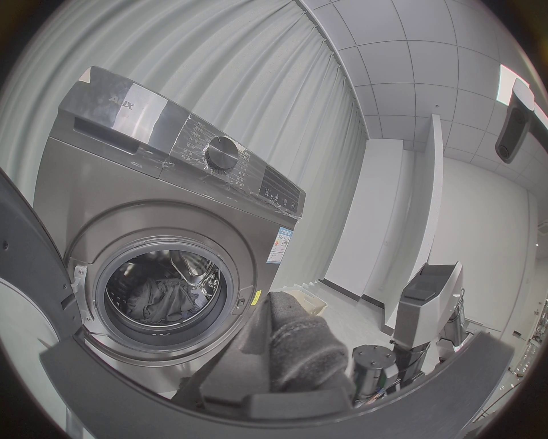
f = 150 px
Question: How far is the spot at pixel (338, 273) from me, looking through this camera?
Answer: The photo places the spot at pixel (338, 273) at a depth of 90.3 inches.

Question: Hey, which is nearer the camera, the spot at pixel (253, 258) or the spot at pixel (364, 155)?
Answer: Comparing how far the spot at pixel (253, 258) and the spot at pixel (364, 155) are from the camera, the nearer is the spot at pixel (253, 258).

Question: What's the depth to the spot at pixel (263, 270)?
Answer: From where the picture was taken, the spot at pixel (263, 270) is about 15.9 inches away.

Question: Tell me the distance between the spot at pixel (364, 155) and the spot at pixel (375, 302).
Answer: Going straight from the spot at pixel (364, 155) to the spot at pixel (375, 302) covers 103.3 inches.

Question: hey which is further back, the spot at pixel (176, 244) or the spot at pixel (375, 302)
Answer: Given the spot at pixel (176, 244) and the spot at pixel (375, 302), the farther one from the lens is the spot at pixel (375, 302).

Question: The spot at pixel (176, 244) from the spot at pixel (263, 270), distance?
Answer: A straight line from the spot at pixel (176, 244) to the spot at pixel (263, 270) would be 9.6 inches long.

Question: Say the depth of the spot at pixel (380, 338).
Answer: The z-distance from the camera to the spot at pixel (380, 338) is 39.7 inches.

